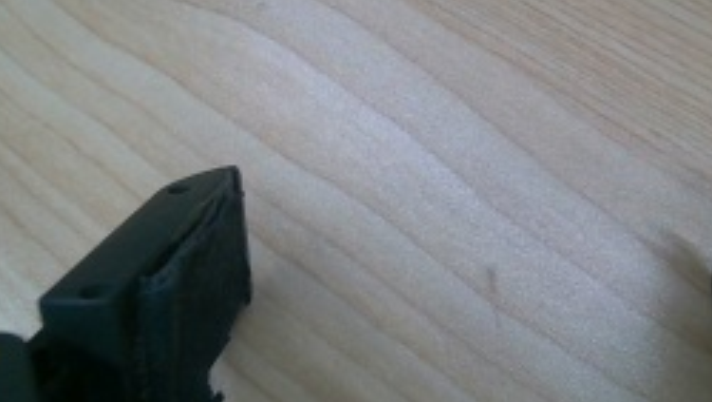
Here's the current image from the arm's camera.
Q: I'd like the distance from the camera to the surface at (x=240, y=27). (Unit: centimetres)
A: 13.2
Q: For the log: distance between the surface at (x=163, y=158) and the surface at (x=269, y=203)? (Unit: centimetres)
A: 2.3
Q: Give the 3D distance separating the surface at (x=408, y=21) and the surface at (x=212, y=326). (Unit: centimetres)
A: 8.0
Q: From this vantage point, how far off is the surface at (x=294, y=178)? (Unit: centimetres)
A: 11.5
